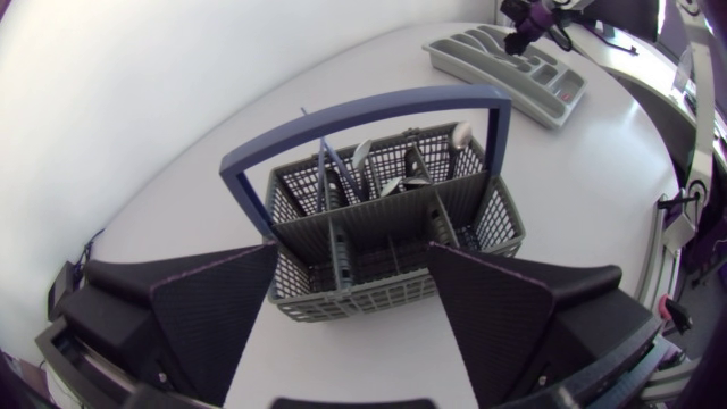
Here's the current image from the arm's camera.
Q1. How far is the blue handle at (362,120) from where the picture was taken?
[A] 0.147 m
[B] 0.230 m
A1. [A] 0.147 m

Q2. How far is pixel (537,110) from where the picture was taken?
[A] 0.228 m
[B] 0.584 m
[C] 0.365 m
[D] 0.143 m
A2. [C] 0.365 m

Q3. How far is pixel (248,78) from where the picture was taken?
[A] 0.593 m
[B] 1.141 m
A3. [A] 0.593 m

Q4. How far is pixel (382,383) from where the picture was taken?
[A] 0.422 m
[B] 0.220 m
A4. [B] 0.220 m

Q5. How far is pixel (493,173) from where the picture was taken?
[A] 0.212 m
[B] 0.044 m
[C] 0.126 m
[D] 0.075 m
A5. [A] 0.212 m

